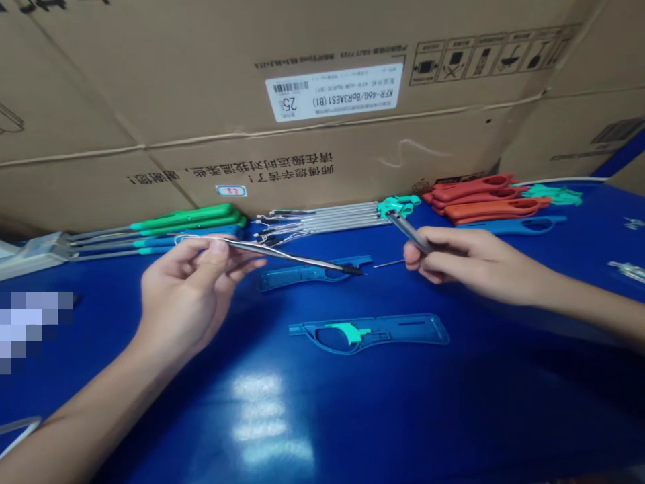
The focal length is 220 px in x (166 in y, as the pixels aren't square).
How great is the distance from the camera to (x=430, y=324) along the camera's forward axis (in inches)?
8.50

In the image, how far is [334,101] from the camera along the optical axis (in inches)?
9.58

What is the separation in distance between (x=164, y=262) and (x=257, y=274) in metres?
0.12

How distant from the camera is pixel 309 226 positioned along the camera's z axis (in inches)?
13.91

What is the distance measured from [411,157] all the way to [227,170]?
0.27 meters

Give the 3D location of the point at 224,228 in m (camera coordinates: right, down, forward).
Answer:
(-0.150, -0.026, 0.328)

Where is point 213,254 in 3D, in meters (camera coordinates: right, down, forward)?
(-0.090, 0.014, 0.177)

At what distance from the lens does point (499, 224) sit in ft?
1.02

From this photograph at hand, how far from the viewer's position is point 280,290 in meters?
0.27

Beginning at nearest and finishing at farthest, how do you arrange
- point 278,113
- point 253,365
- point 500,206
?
point 253,365, point 278,113, point 500,206

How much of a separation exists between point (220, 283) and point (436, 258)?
19.5 centimetres

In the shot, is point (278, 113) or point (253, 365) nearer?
point (253, 365)

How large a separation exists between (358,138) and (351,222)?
15.4 centimetres

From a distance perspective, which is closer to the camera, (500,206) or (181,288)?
(181,288)

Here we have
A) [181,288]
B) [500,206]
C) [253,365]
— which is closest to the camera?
[181,288]

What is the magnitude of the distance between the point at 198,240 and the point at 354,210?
26.0 centimetres

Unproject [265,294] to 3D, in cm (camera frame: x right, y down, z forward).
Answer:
(-7.0, 8.6, 26.3)

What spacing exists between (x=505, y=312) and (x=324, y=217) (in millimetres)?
281

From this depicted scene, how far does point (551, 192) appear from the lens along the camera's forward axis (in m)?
0.37

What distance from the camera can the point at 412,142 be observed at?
303 mm

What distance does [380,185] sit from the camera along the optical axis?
366 millimetres

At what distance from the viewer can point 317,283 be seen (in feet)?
0.89
